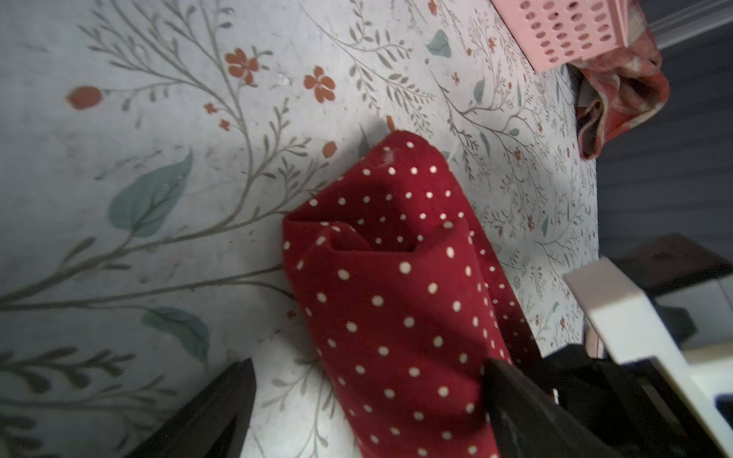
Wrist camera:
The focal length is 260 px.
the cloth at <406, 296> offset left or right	1.3 cm right
